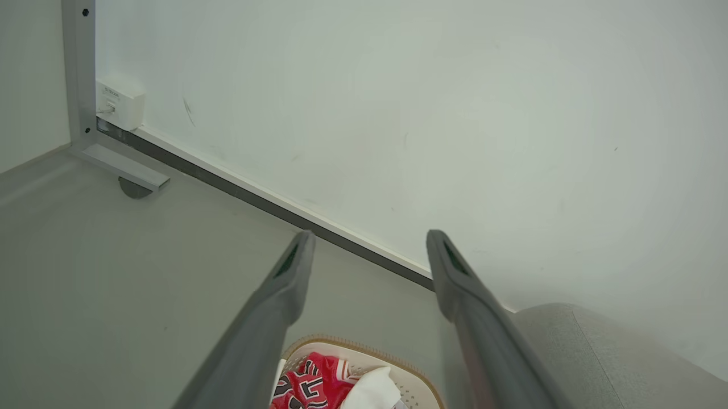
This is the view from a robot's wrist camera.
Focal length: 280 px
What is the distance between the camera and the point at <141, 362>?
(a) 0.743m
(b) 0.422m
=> b
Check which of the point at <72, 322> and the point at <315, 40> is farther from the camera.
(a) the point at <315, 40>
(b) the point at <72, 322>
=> a
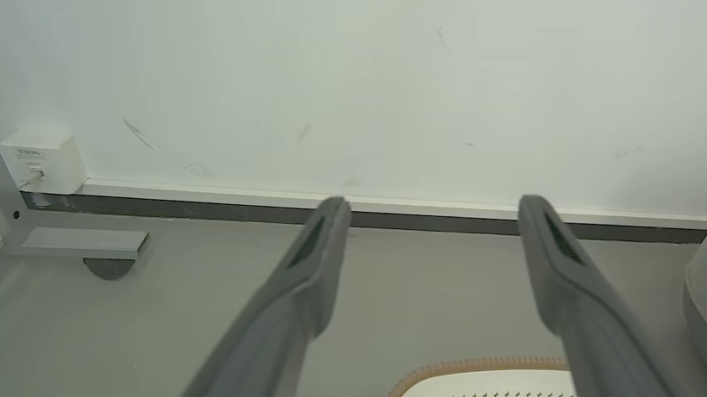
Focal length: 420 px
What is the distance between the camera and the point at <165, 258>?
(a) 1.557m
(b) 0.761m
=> b
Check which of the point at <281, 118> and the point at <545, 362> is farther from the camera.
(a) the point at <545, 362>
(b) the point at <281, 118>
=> b
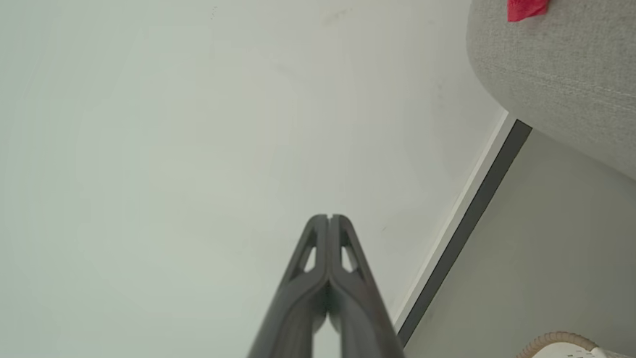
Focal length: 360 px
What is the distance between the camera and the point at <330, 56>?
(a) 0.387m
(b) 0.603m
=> b
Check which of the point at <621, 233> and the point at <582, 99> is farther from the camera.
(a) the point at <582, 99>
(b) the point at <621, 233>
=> b
